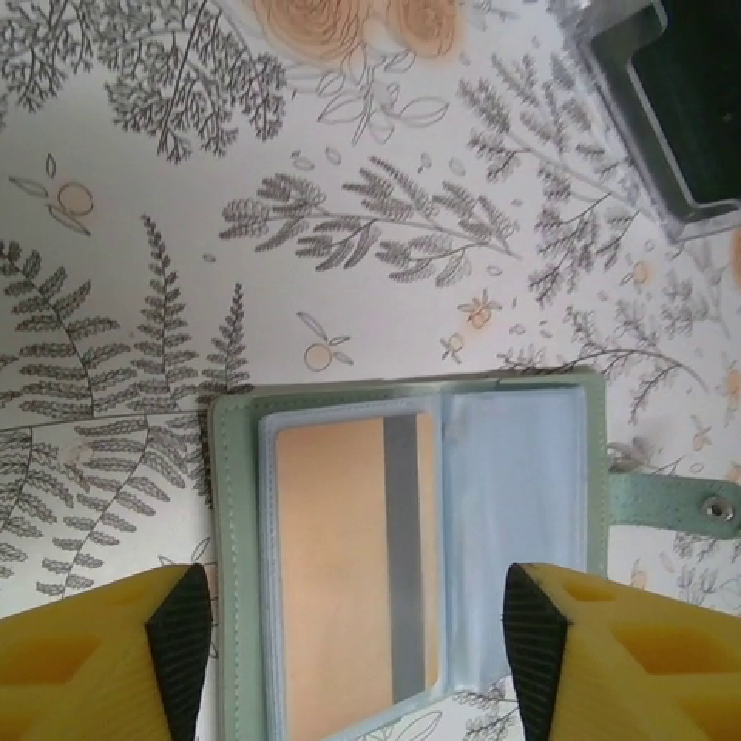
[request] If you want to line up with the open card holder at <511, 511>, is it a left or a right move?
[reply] right
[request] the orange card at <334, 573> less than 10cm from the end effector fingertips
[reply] yes
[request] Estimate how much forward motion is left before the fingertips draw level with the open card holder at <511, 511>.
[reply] 9.5cm
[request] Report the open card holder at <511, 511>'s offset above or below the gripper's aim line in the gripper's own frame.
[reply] down: 6.1cm
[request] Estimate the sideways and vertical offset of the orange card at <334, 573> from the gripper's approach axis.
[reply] left: 0.5cm, down: 5.1cm
